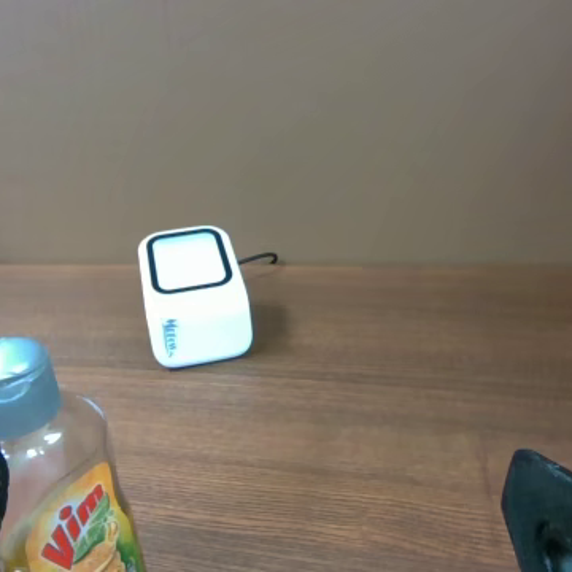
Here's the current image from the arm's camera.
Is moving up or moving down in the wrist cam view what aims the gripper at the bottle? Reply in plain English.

Down from the camera's view.

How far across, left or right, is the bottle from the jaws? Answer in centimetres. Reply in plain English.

My estimate is 7.0 cm left.

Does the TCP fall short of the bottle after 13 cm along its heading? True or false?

false

